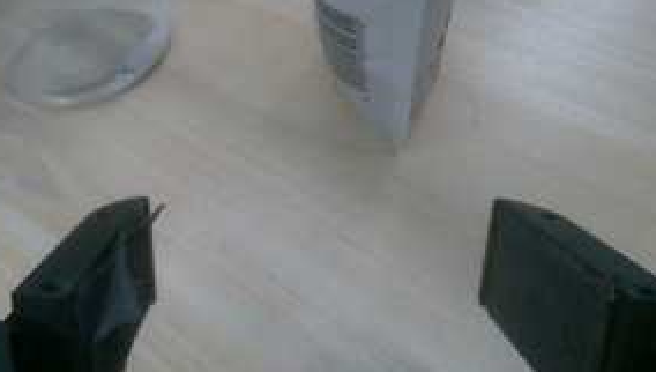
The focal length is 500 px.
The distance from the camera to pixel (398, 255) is 15.5 centimetres.
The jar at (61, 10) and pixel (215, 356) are 13.2 centimetres apart.
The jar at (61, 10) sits 17.1 centimetres from the camera.
